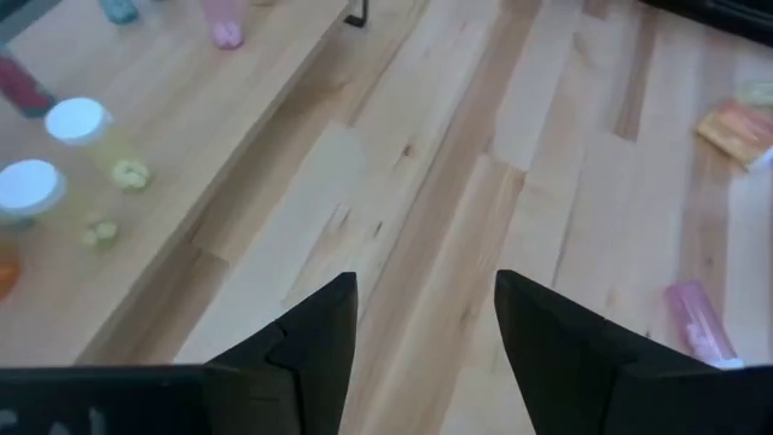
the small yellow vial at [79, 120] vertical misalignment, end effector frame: up: 1.4 inches
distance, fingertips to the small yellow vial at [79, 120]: 8.0 inches
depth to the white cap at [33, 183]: 7.1 inches
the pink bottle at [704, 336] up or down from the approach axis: down
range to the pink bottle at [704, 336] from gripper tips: 11.6 inches
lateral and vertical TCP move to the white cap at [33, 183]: left: 7.0 inches and up: 0.4 inches
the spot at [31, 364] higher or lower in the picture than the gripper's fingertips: lower
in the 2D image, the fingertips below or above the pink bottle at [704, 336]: above
